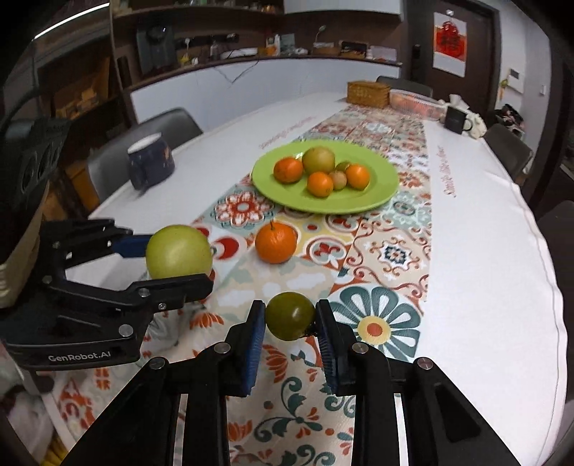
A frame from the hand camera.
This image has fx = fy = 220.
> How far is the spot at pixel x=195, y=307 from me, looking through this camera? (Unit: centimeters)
Depth: 19.2 centimeters.
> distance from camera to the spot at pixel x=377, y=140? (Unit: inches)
Maybe 17.4 inches.
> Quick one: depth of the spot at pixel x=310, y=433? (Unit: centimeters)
Roughly 11.6 centimeters.
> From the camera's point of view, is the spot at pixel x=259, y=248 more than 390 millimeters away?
No.
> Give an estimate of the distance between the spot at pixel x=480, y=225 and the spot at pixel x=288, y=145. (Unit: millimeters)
Around 354 millimeters.
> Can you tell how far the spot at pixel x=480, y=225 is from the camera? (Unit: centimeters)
I'd say 24.5 centimeters.
